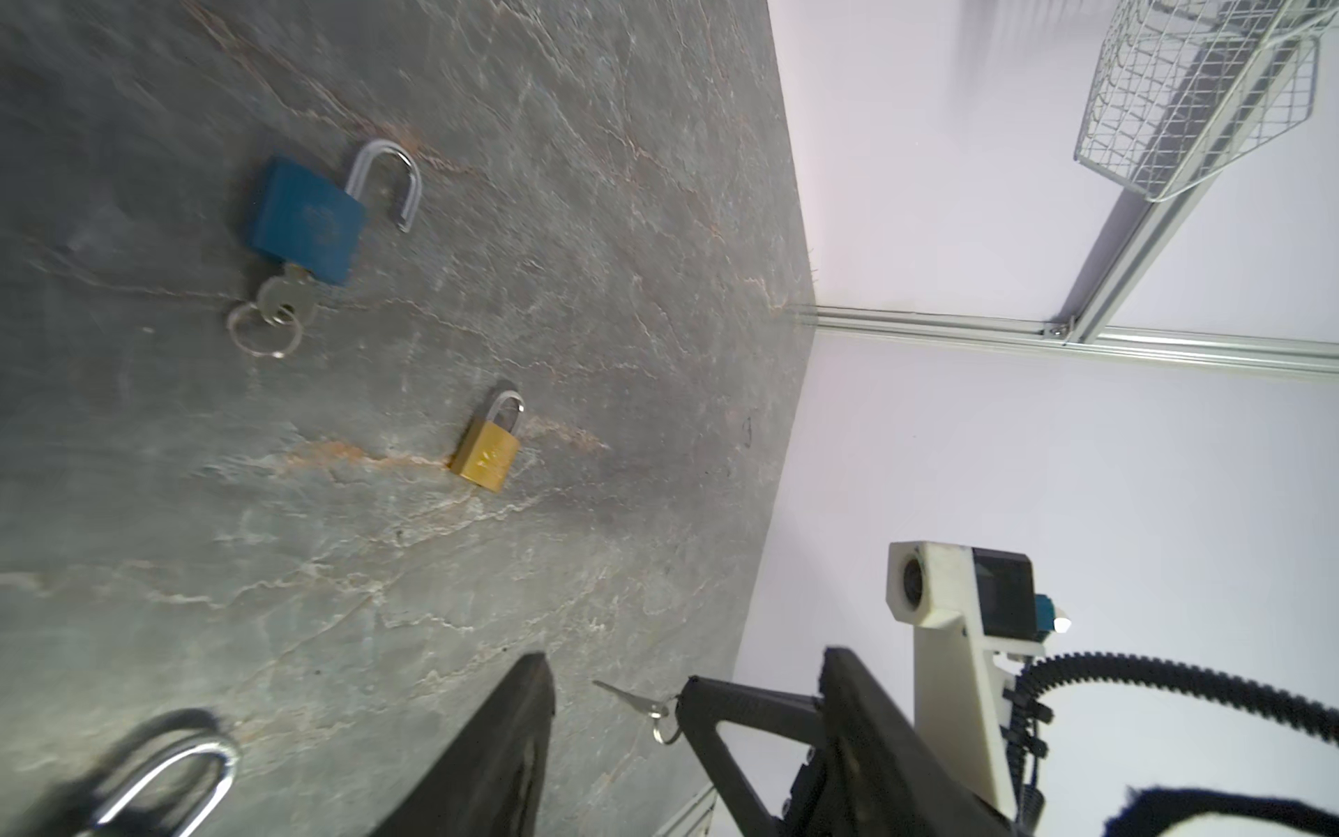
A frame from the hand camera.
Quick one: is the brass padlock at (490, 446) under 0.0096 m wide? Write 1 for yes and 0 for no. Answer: 0
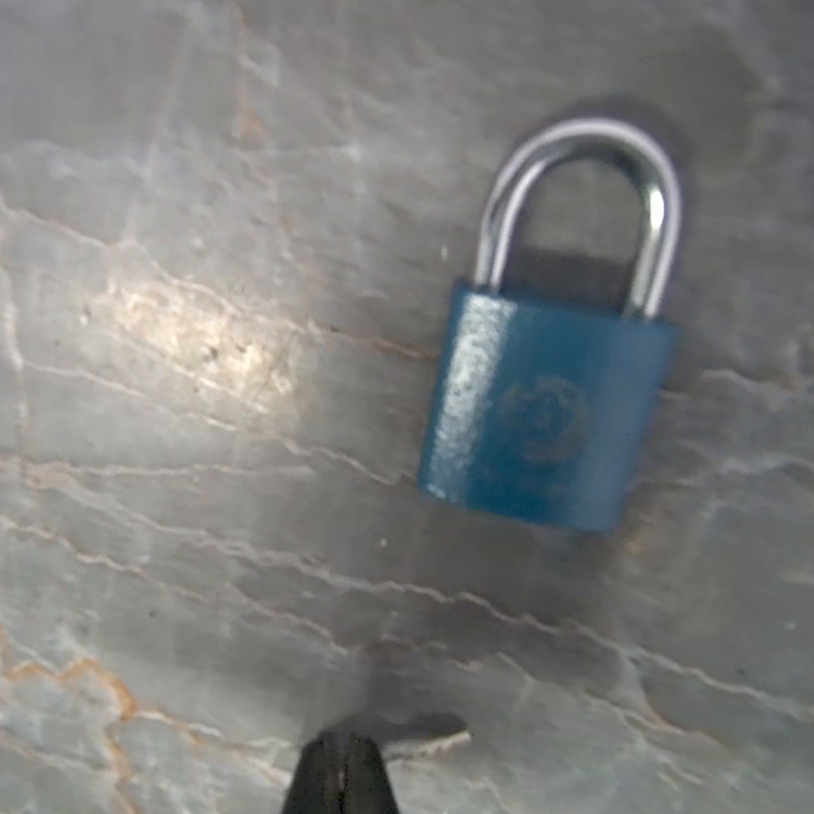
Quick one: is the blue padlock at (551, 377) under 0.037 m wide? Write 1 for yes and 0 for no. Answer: 1
